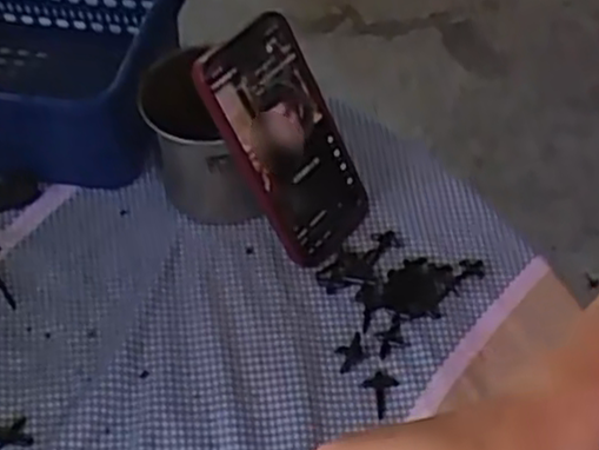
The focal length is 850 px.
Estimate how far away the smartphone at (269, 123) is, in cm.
55.6
